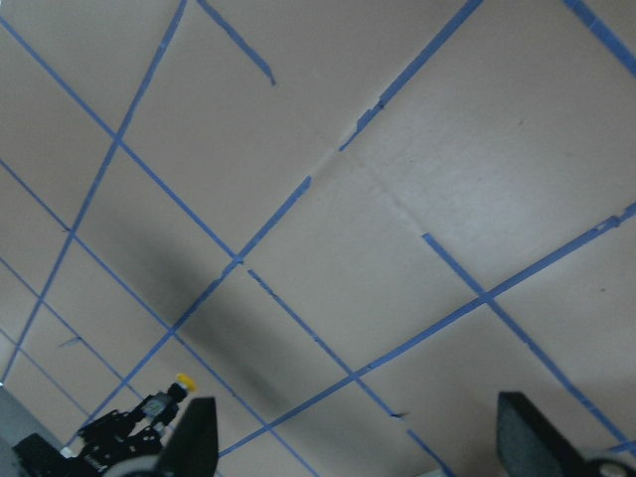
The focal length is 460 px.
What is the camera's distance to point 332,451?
2.547ft

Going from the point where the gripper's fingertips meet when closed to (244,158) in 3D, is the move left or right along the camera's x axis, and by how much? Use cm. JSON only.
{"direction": "left", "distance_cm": 10.7}

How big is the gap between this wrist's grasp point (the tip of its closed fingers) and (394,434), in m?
0.597

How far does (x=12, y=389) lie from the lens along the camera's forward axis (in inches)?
47.62

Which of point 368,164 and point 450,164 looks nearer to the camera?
point 450,164

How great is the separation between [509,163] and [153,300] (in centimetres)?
60.6

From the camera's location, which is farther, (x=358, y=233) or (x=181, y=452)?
(x=358, y=233)

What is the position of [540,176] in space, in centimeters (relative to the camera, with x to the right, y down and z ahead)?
(21.5, -6.1, 45.2)

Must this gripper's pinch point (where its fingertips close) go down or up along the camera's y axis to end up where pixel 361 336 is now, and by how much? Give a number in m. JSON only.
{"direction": "down", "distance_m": 0.077}

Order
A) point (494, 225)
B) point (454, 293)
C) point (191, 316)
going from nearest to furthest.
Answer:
point (494, 225) < point (454, 293) < point (191, 316)

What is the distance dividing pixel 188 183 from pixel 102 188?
0.172 metres

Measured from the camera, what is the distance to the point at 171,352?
0.838 metres

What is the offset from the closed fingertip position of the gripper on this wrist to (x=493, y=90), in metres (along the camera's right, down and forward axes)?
(0.152, -0.197, 0.275)

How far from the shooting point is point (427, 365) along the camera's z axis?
2.010 ft

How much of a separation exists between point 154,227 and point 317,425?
41.4 cm

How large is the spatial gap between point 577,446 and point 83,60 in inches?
31.98

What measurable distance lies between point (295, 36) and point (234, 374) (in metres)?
0.553

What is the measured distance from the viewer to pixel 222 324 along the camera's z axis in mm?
745

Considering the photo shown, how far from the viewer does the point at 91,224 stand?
0.766 meters

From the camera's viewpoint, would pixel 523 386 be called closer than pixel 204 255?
Yes

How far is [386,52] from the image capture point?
0.459 meters

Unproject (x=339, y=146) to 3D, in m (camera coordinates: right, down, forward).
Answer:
(0.022, -0.104, 0.525)

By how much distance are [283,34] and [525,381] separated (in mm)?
492

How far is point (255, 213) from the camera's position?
24.23 inches

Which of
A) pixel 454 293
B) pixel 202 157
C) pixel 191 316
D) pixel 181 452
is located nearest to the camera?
pixel 181 452

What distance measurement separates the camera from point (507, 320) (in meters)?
0.536

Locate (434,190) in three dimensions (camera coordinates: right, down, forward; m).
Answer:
(0.124, -0.052, 0.502)
